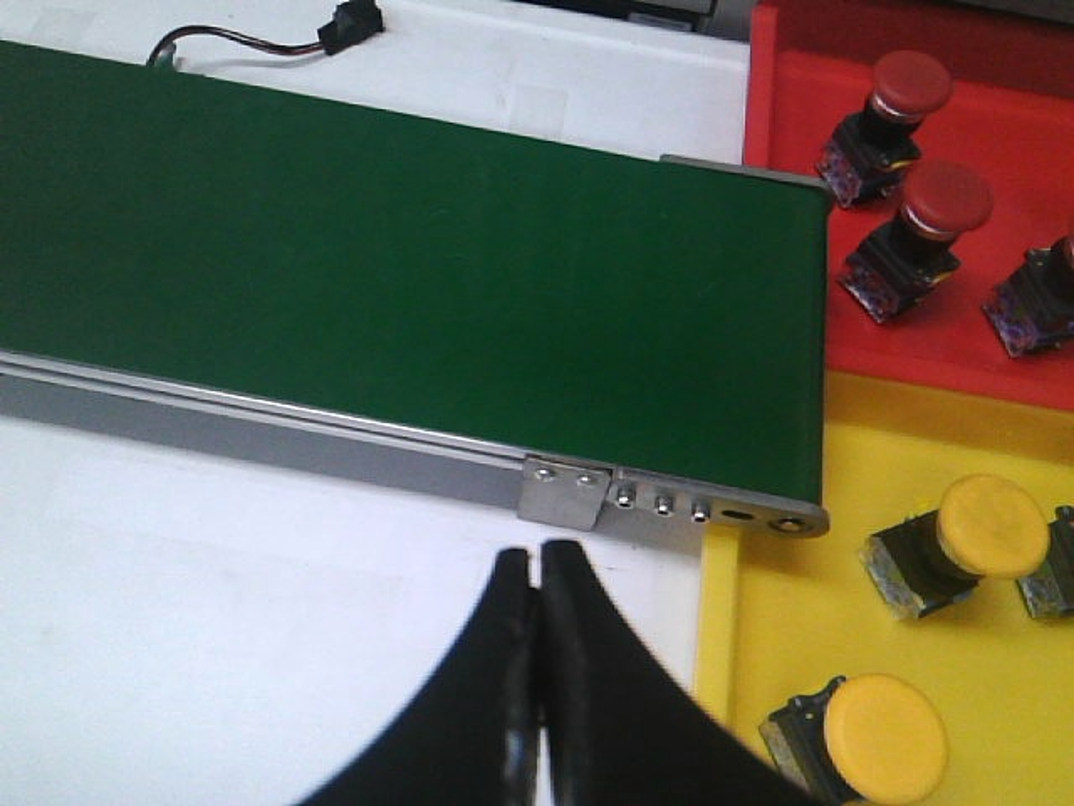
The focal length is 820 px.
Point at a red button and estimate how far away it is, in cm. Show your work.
Location: (912, 83)
Edges: (875, 83), (952, 83)
Apparent size = 952 - 875 = 77 px
Real size ~ 3.6 cm
Distance from the camera = focal length * real size / apparent size = 820 * 3.6 / 77 = 38.3 cm
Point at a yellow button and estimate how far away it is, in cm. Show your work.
Location: (994, 528)
Edges: (993, 476), (993, 576)
Apparent size = 576 - 476 = 100 px
Real size ~ 3.6 cm
Distance from the camera = focal length * real size / apparent size = 820 * 3.6 / 100 = 29.5 cm
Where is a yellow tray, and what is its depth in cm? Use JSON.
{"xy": [796, 617], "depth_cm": 34.6}
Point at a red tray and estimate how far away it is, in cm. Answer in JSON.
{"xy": [1004, 125], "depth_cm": 48.4}
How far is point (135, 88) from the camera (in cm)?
37.3
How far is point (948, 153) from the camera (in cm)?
47.3
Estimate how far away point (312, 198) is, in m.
0.351
